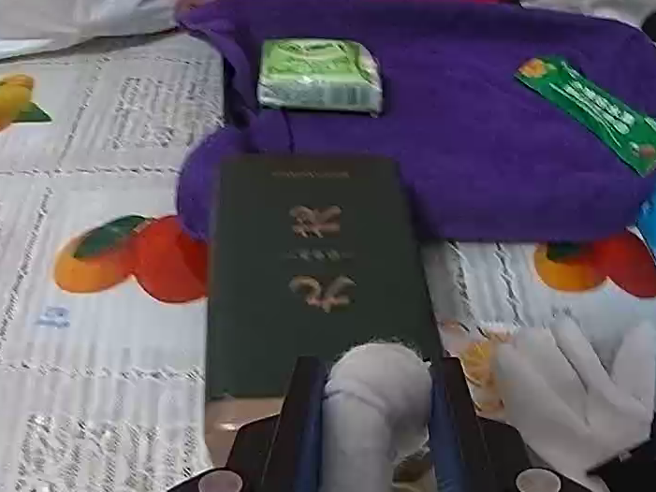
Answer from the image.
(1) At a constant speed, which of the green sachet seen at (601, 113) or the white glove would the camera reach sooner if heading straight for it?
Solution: The white glove.
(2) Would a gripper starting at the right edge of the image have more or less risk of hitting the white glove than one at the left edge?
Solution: More.
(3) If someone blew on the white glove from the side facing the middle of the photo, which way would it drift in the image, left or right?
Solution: Right.
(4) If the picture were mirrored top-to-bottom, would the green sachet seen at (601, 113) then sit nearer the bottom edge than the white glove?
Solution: Yes.
